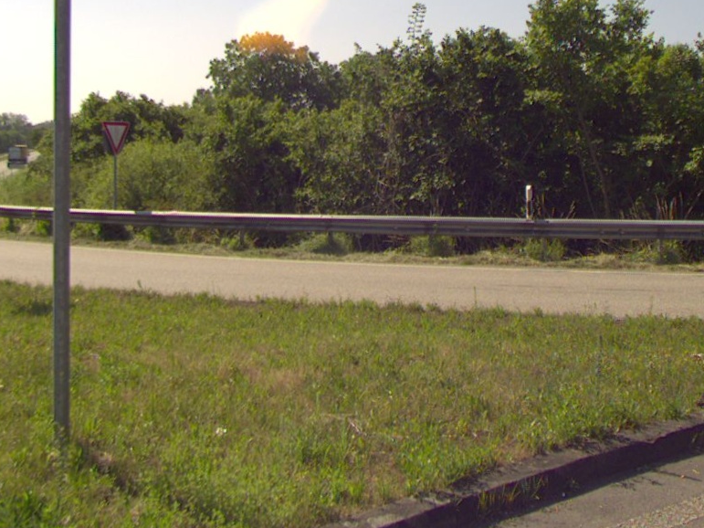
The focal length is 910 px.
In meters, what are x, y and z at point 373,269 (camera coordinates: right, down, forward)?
(0.34, 0.07, 14.82)

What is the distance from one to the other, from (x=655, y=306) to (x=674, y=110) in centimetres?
1406

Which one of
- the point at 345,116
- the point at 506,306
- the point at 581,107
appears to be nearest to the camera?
the point at 506,306

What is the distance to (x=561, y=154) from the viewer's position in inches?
944

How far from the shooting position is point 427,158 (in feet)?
76.2

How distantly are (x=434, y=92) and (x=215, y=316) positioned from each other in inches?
612

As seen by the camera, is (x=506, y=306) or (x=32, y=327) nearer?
(x=32, y=327)

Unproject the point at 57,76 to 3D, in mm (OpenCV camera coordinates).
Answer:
(-1362, -836, 4124)

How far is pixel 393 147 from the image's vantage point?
25.1 metres

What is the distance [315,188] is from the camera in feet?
84.3

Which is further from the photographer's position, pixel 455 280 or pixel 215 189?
pixel 215 189

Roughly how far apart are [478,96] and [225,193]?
11821 mm

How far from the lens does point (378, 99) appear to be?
80.0ft

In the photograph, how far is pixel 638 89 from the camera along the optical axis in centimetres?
2248

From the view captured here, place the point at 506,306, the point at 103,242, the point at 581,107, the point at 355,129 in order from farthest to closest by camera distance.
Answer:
1. the point at 355,129
2. the point at 581,107
3. the point at 103,242
4. the point at 506,306

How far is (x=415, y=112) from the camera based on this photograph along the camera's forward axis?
951 inches

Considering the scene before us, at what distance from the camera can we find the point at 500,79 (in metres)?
22.6

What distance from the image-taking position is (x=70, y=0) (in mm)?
4100

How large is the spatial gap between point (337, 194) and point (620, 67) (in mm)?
8211

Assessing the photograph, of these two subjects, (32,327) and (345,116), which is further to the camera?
(345,116)

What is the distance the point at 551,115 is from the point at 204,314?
15.4 metres

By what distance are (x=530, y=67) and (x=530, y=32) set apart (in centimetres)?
86

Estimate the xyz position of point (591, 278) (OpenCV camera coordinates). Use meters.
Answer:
(3.53, 0.19, 13.52)
